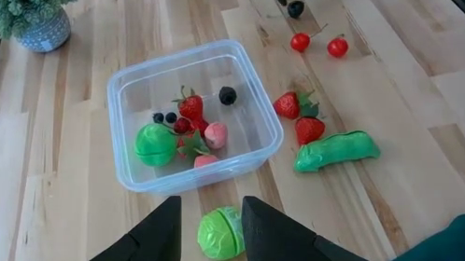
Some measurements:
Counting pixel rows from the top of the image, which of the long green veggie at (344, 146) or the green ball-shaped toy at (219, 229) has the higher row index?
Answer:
The green ball-shaped toy
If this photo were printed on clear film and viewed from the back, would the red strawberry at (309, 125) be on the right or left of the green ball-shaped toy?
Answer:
Left
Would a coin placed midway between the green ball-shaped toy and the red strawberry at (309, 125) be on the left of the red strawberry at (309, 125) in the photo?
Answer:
Yes
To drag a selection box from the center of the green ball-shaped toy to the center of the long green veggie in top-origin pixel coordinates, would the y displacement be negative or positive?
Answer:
Negative
